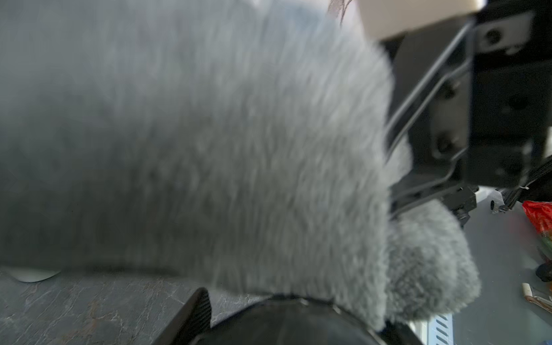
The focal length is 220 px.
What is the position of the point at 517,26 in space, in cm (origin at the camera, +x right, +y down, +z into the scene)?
(8.9, -5.0, 7.6)

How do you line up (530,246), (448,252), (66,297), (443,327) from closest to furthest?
1. (448,252)
2. (66,297)
3. (443,327)
4. (530,246)

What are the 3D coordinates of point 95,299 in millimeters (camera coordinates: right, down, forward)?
(-215, 142, 281)

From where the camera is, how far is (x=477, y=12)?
3.31 inches

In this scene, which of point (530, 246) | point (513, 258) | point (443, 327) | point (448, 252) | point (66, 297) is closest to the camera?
point (448, 252)

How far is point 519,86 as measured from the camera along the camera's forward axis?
7.8cm

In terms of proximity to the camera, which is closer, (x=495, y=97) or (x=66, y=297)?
(x=495, y=97)

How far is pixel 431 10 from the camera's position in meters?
0.094

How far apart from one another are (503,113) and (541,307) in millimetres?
555

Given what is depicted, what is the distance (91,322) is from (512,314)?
633 mm

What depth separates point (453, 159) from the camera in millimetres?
87

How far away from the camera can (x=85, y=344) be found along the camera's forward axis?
253mm

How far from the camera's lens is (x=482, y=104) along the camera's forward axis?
0.087 m

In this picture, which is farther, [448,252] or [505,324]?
[505,324]

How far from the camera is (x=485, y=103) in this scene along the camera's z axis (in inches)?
3.39

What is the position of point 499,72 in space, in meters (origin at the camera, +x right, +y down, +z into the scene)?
(0.086, -0.036, 0.080)

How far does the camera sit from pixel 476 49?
0.273ft

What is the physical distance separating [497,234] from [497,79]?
603mm

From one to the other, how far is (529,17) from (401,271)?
0.096m

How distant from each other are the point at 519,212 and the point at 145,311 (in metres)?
0.843

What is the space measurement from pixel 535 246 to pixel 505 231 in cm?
6.6

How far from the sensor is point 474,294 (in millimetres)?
69

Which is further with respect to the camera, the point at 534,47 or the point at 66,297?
the point at 66,297
